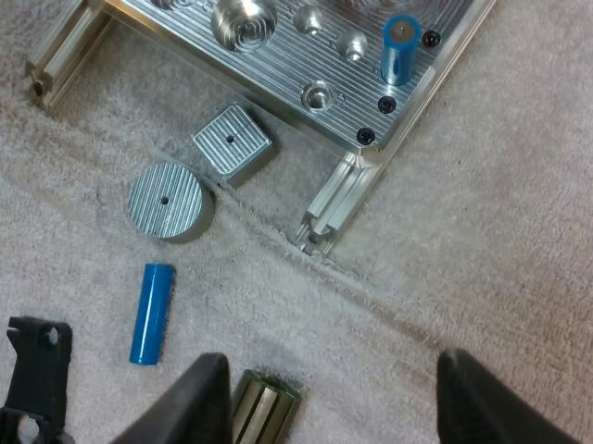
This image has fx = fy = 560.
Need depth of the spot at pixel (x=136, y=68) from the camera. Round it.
40 cm

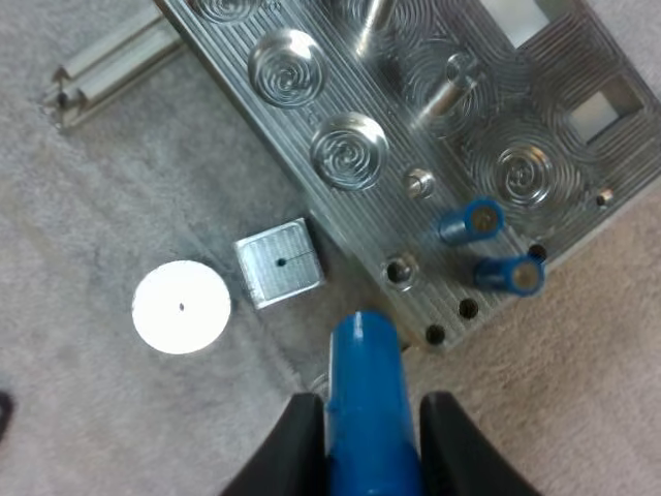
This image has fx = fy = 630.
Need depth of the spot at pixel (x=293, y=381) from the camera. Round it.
37 cm

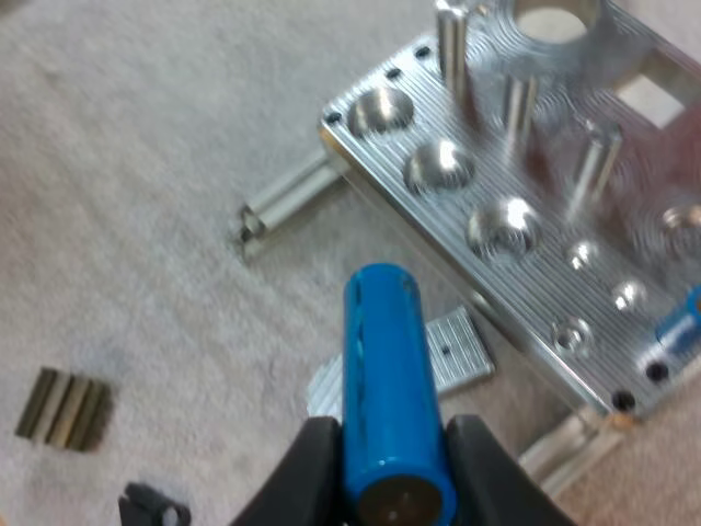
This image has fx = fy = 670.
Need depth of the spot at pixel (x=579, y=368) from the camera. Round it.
32 cm

